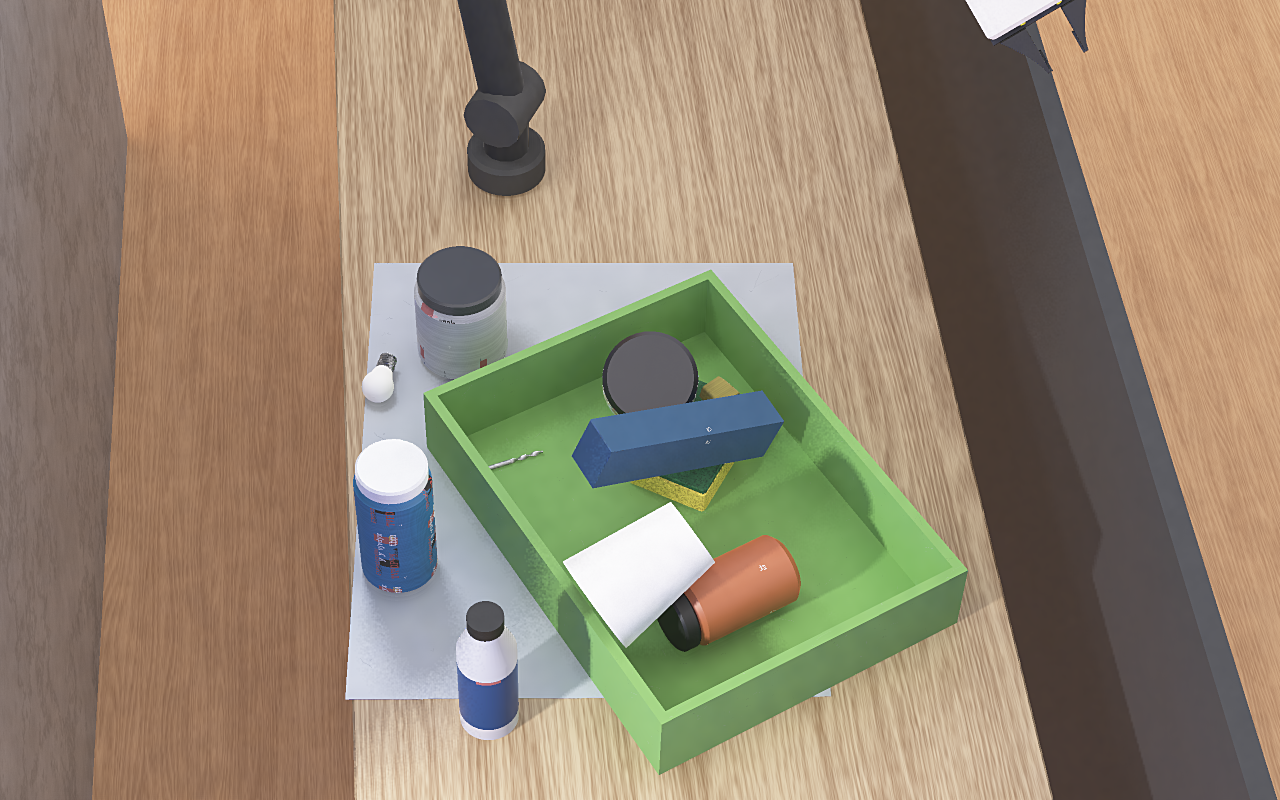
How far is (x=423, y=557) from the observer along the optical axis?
2.065 meters

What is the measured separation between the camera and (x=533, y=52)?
2.552 m

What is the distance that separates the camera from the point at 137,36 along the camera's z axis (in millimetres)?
3845

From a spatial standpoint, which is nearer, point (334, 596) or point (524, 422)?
point (524, 422)

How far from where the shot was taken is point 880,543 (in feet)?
7.010

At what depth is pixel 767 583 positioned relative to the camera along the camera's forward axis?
6.690 ft

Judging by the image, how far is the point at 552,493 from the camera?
2165mm

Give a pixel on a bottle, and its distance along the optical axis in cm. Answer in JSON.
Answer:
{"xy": [487, 673], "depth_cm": 192.6}

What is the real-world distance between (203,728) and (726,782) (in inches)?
47.39

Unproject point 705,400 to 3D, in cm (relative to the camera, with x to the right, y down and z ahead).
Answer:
(5.7, 0.0, 211.1)

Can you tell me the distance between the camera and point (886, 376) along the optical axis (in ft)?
7.444

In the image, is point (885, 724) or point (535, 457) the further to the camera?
point (535, 457)

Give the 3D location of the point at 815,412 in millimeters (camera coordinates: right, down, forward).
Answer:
(155, 11, 2149)

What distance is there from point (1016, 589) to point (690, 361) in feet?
1.725

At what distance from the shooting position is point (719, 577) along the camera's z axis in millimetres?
2031

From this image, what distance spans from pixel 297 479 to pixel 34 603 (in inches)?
27.06

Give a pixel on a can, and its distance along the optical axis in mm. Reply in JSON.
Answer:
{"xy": [649, 373], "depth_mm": 2149}

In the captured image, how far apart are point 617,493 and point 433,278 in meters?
0.256

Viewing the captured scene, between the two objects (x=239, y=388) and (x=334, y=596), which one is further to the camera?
(x=239, y=388)
